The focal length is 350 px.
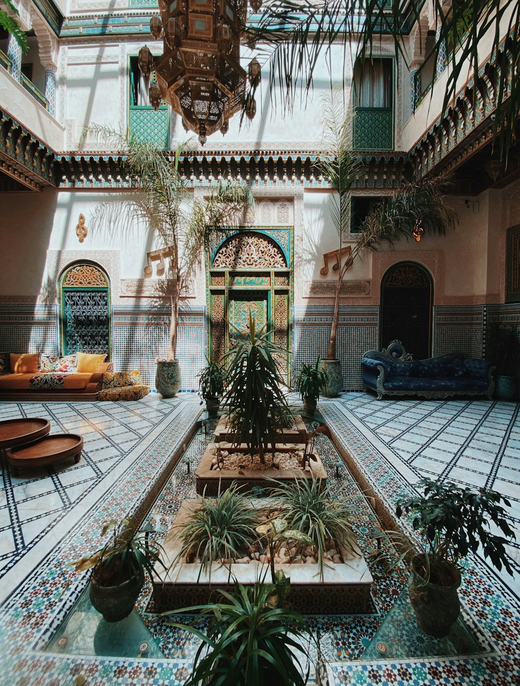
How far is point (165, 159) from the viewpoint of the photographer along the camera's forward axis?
18.2ft

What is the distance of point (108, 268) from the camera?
19.9 feet

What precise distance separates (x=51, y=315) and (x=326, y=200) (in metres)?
5.26

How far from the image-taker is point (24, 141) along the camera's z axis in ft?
17.0

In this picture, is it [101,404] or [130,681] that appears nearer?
[130,681]

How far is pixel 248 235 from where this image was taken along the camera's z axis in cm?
614

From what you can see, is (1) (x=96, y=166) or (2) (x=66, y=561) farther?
(1) (x=96, y=166)

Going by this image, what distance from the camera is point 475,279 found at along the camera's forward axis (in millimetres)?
5957

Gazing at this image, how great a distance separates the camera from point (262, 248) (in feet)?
20.1

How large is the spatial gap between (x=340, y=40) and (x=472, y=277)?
15.6 feet

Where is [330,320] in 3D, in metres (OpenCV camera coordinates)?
(1.23, -0.39, 6.05)

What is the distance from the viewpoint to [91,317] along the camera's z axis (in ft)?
20.3

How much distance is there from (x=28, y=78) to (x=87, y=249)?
3180 mm

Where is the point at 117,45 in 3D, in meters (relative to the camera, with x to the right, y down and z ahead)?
(-2.48, -5.16, 6.02)

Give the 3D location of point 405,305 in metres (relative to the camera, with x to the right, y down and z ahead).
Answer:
(2.58, -0.66, 6.14)

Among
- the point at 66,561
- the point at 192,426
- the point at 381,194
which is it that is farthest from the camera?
the point at 381,194

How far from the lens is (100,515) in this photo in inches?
83.3

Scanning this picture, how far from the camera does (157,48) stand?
605 cm

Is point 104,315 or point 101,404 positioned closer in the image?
point 101,404

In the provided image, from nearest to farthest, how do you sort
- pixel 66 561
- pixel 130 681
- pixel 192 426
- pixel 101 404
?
1. pixel 130 681
2. pixel 66 561
3. pixel 192 426
4. pixel 101 404

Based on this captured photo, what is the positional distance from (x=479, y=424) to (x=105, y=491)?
153 inches

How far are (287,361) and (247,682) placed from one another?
214 inches

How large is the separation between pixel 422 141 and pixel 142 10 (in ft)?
17.3
